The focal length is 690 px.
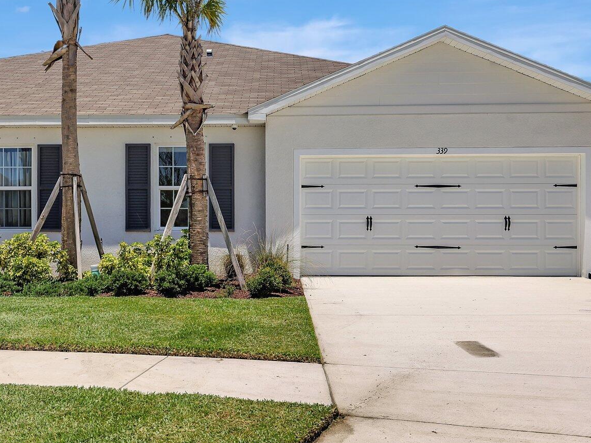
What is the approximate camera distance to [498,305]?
10061mm

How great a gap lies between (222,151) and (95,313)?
5437 millimetres

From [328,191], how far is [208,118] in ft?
8.68

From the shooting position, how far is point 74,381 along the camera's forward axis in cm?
567

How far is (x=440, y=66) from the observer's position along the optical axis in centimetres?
1282

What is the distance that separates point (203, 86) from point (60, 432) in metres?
10.5

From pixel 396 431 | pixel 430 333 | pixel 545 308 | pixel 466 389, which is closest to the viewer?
pixel 396 431

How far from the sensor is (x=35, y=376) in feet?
19.1

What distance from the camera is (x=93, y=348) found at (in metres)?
6.85

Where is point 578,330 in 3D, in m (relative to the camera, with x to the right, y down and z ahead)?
(3.28, 1.26, 8.38)

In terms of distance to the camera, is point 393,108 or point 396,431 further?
point 393,108

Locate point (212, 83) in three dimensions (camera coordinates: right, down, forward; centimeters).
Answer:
(-180, -300, 1477)

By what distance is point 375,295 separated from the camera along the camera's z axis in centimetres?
1080

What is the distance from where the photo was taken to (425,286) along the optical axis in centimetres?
1194

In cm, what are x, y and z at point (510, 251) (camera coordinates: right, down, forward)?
(399, 54, 1329)

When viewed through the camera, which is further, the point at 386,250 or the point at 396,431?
the point at 386,250

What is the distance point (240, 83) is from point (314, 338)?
8.72m

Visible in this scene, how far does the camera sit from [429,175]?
13098 mm

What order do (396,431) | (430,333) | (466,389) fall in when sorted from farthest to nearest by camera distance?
(430,333) > (466,389) > (396,431)

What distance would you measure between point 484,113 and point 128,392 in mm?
9569

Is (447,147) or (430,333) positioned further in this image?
(447,147)

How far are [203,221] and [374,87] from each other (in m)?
4.15

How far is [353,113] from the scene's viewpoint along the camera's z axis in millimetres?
12839
